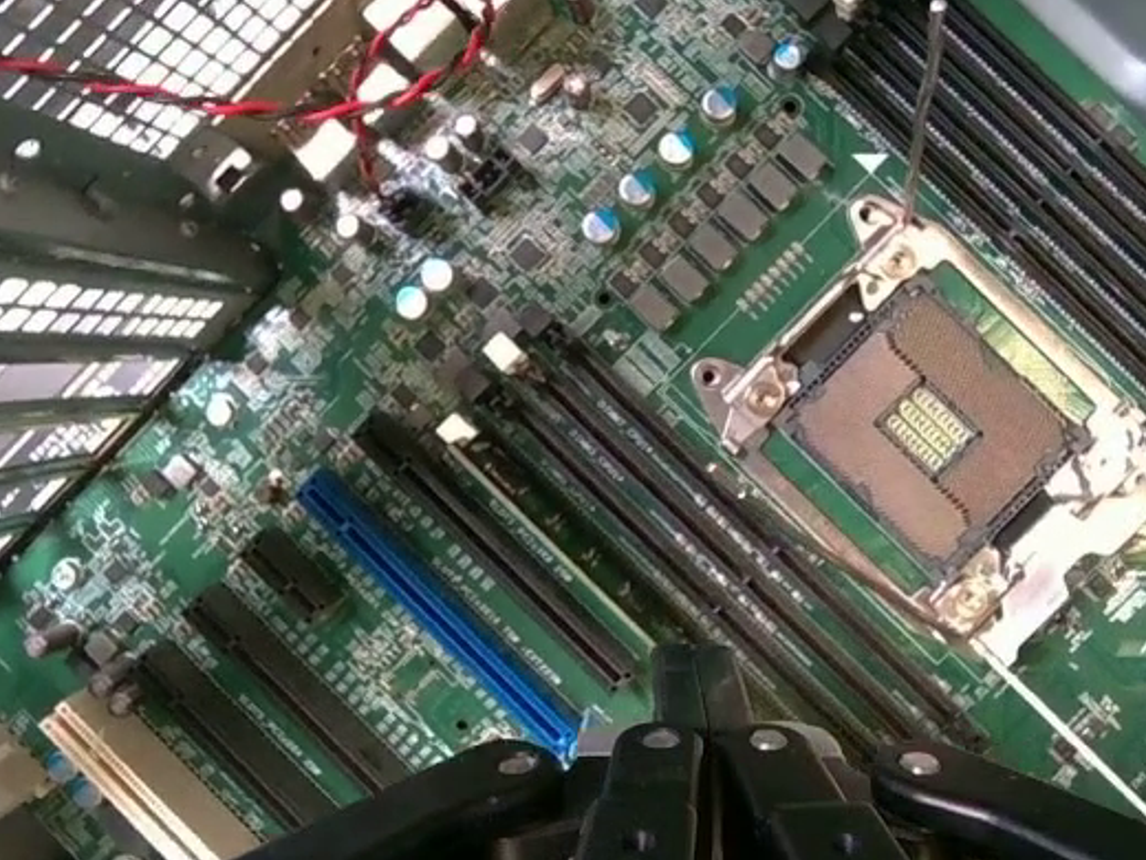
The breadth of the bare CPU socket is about 58 mm.
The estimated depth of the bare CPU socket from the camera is 214 mm.
